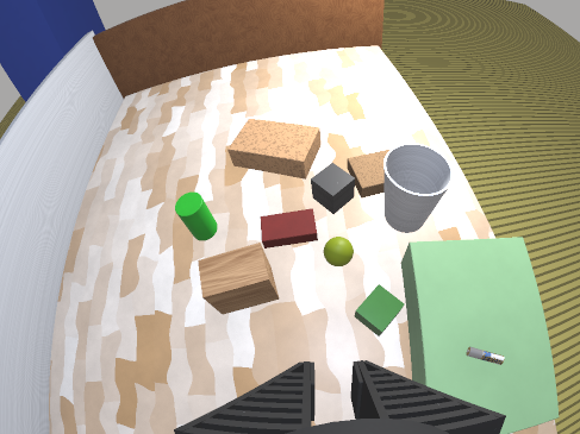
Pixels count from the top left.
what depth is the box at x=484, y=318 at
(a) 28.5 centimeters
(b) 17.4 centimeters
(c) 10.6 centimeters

(a)

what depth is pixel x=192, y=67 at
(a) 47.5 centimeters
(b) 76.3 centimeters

(b)

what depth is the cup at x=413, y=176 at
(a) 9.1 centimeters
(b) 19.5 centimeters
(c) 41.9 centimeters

(c)

